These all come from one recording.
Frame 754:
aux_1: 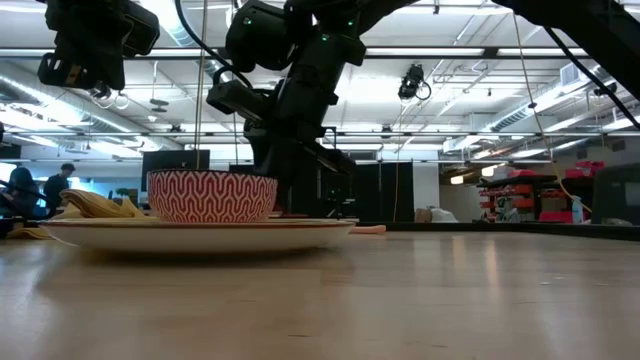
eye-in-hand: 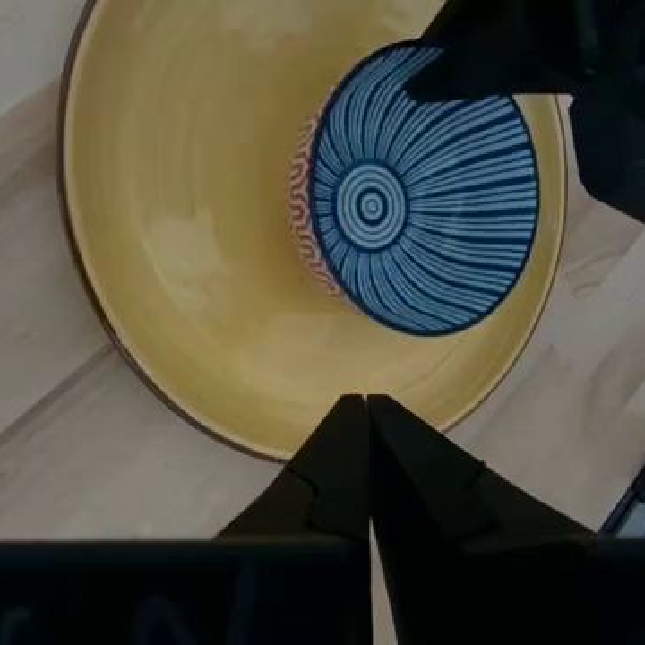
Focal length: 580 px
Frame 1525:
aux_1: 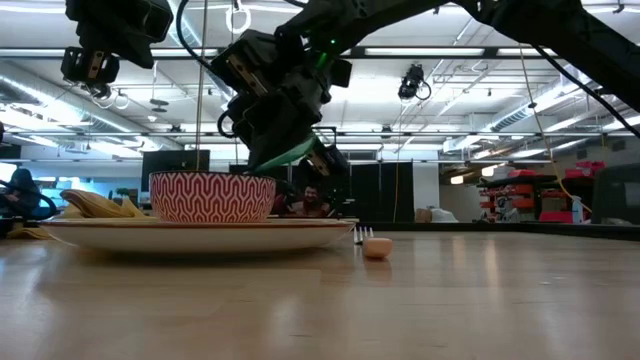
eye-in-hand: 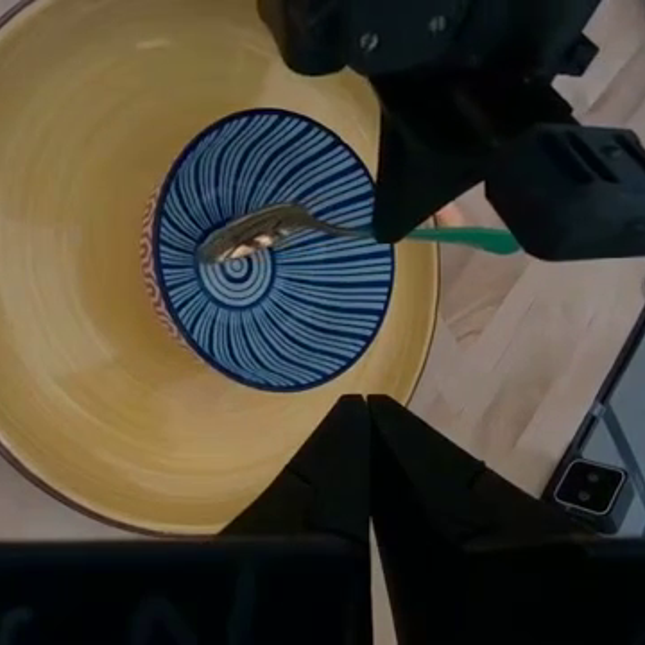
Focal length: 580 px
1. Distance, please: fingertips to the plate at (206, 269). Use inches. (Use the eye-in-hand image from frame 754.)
The fingertips are 6.5 inches from the plate at (206, 269).
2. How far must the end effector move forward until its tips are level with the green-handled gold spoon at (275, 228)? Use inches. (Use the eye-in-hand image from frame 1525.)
7.5 inches along the approach axis.
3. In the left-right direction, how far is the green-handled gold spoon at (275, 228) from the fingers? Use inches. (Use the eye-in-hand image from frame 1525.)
It's 1.2 inches left.
